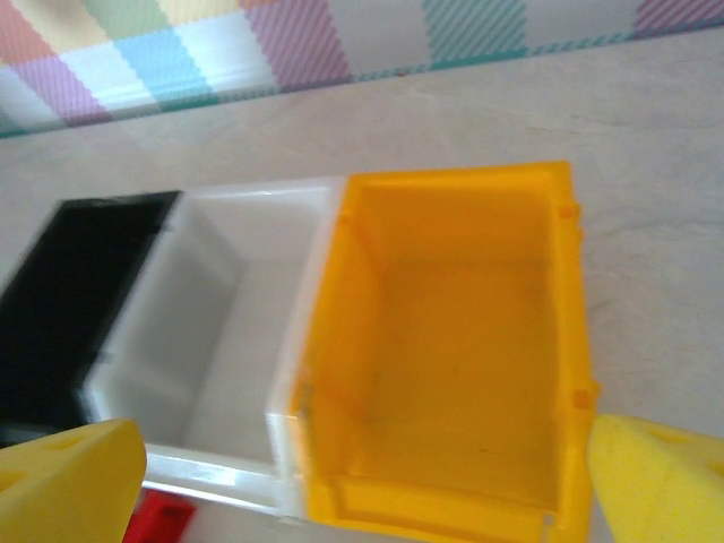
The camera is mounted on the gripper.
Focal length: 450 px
Input: Left or right of the claw is the yellow-orange bin at (453, 339)?
Output: Right.
Input: does the white bin at (204, 328) fall within 10 centimetres of gripper tips
Output: No.
Input: How far must you still advance to be level with the yellow-orange bin at (453, 339)? A rough figure will do. Don't use digits.
Output: Sixteen centimetres.
Input: Looking at the gripper, is the red lego at (158, 523) off to its left or its right?
Output: Left.
Input: How far in front of the tool tip does the red lego at (158, 523) sit along the gripper's pointing direction, ignoring sideways offset? A rough figure will do. Don't use digits.
Output: Nine centimetres.
